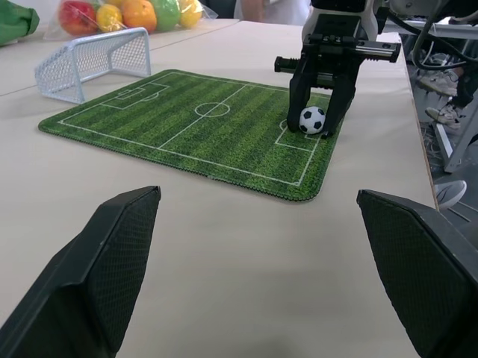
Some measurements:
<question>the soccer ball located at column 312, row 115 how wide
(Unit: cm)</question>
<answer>2.0 centimetres.</answer>
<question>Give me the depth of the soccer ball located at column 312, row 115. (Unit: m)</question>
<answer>0.241 metres.</answer>
